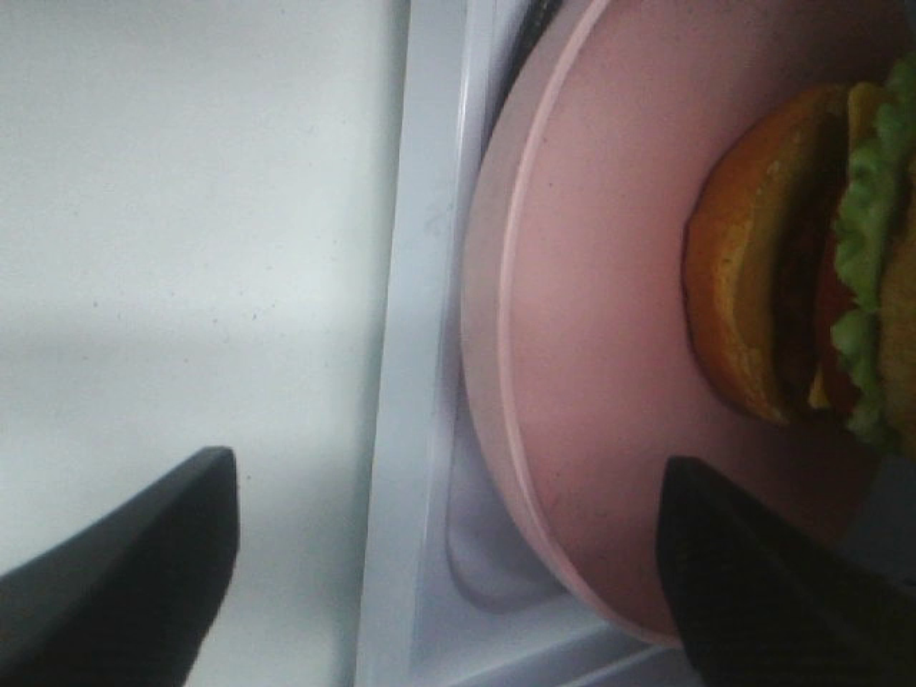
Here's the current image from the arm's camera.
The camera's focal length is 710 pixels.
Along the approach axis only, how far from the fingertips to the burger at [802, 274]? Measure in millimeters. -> 77
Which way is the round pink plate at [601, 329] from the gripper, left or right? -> right
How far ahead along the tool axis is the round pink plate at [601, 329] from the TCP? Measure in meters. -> 0.076
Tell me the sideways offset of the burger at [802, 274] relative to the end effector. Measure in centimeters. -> right by 9.1
